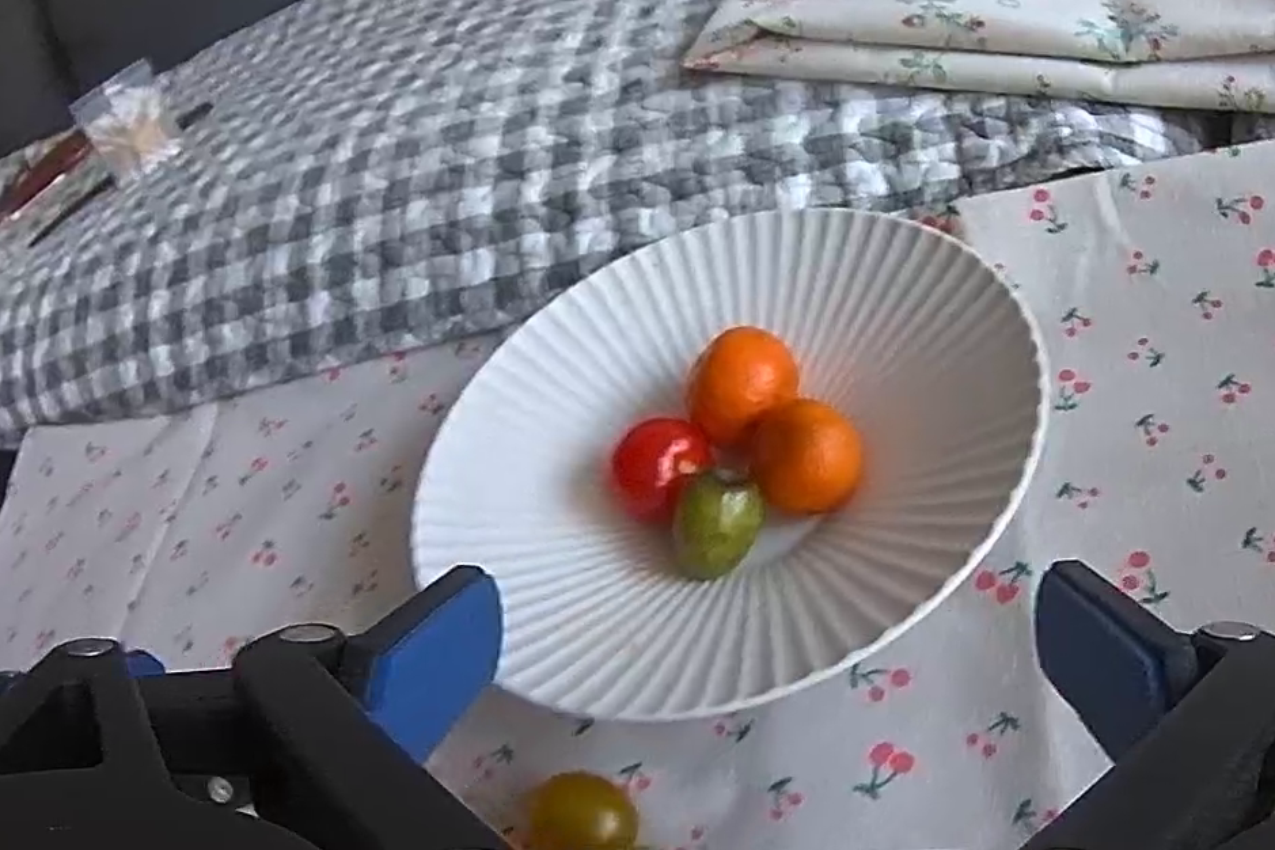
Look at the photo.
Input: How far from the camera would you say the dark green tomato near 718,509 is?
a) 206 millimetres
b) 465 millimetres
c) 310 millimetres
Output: c
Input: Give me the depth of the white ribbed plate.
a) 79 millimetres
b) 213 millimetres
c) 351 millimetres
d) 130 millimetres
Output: c
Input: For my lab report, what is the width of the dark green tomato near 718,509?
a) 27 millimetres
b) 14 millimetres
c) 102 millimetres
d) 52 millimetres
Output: a
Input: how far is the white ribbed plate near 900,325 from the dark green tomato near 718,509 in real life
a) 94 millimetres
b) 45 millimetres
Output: a
